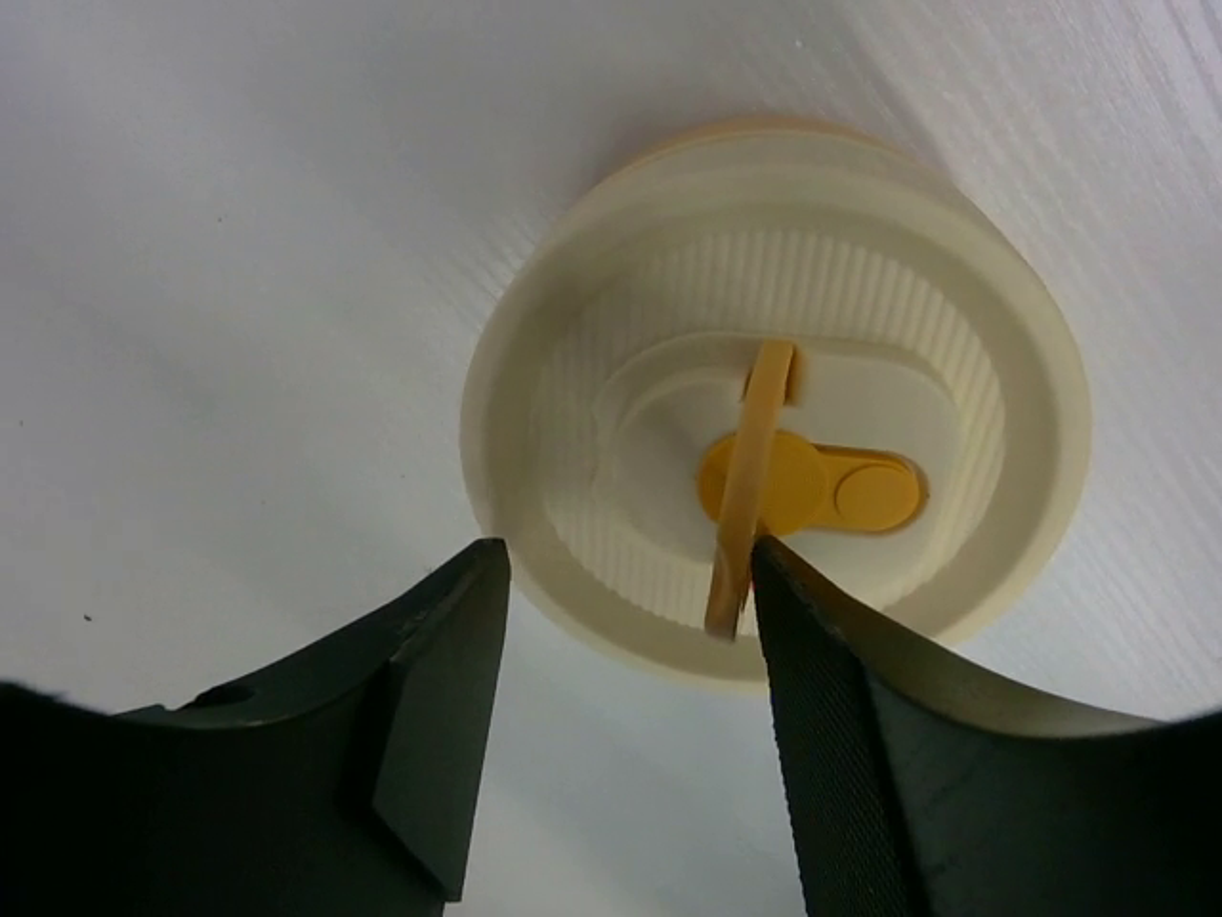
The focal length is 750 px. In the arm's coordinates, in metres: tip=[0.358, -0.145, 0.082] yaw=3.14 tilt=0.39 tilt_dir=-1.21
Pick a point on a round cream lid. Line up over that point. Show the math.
Round cream lid: at (745, 237)
Where the gripper would land: (628, 543)
Gap right in the picture ≈ 0.019 m
Gap up in the picture ≈ 0.063 m
Picture right, in the arm's axes = (cos(yaw), sin(yaw)) = (cos(3.14), sin(3.14)) = (-1.000, 0.002)
Picture up, in the arm's axes = (-sin(yaw), cos(yaw)) = (-0.002, -1.000)
Move = gap right × picture right + gap up × picture up = 0.019 × (-1.000, 0.002) + 0.063 × (-0.002, -1.000) = (-0.019, -0.063) m
Target = tip + move = (0.358, -0.145) + (-0.019, -0.063) = (0.339, -0.208) m
Length of the move = √((-0.019)² + (-0.063)²) = 0.066 m
Lined up to begin with (within 0.02 m)? 0.066 ≥ 0.02, so no
